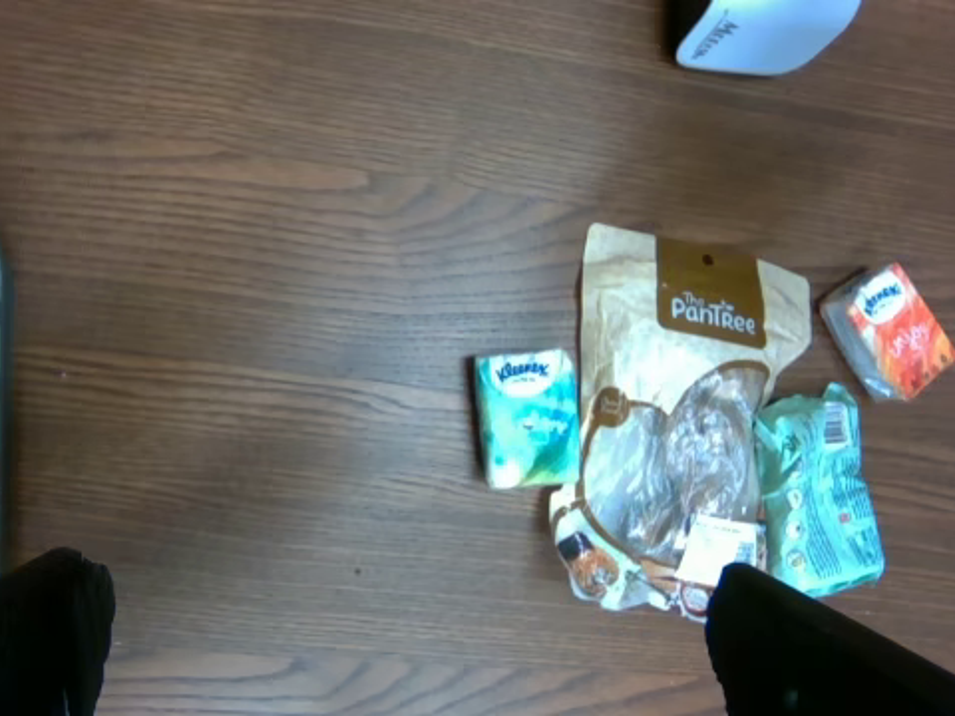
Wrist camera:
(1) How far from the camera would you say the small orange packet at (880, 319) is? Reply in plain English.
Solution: It's 40.0 centimetres away.
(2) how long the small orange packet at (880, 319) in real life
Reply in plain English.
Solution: It comes to about 8.2 centimetres.
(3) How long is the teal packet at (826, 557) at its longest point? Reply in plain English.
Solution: Best guess, 11.8 centimetres.
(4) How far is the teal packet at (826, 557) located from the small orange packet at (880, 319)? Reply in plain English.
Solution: Just about 15.2 centimetres.
